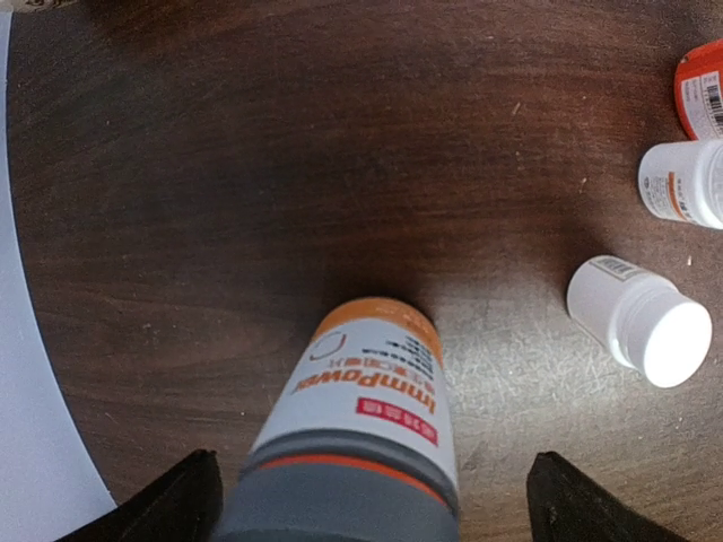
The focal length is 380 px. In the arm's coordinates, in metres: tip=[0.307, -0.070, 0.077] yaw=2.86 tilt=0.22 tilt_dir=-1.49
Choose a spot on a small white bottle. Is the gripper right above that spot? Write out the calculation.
Small white bottle: pixel (656, 332)
Spot straight below the gripper: (388, 370)
Gap right in the image ≈ 0.079 m
Gap up in the image ≈ 0.039 m
Image right, in the arm's axes = (cos(yaw), sin(yaw)) = (cos(2.86), sin(2.86)) = (-0.961, 0.278)
Image up, in the arm's axes = (-sin(yaw), cos(yaw)) = (-0.278, -0.961)
Move = gap right × image right + gap up × image up = 0.079 × (-0.961, 0.278) + 0.039 × (-0.278, -0.961) = (-0.087, -0.016) m
Target = tip + move = (0.307, -0.070) + (-0.087, -0.016) = (0.220, -0.086) m
Distance to move = √((-0.087)² + (-0.016)²) = 0.088 m
Lined up (within 0.02 m)? 0.088 ≥ 0.02, so no
